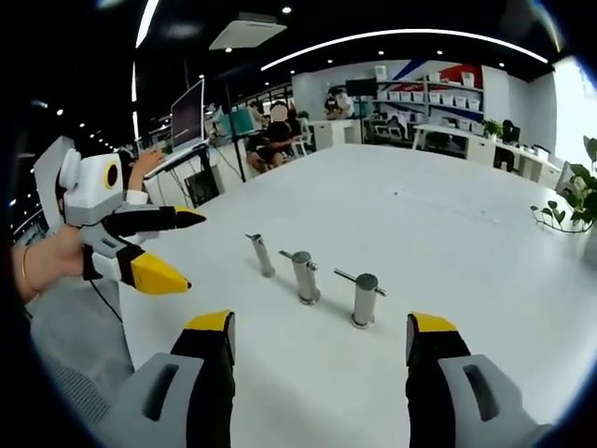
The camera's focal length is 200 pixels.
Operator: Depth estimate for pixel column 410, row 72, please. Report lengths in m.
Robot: 3.55
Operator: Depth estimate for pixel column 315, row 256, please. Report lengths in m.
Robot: 0.29
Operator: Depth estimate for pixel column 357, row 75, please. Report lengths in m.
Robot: 4.27
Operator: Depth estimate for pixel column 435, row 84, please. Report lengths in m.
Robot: 3.17
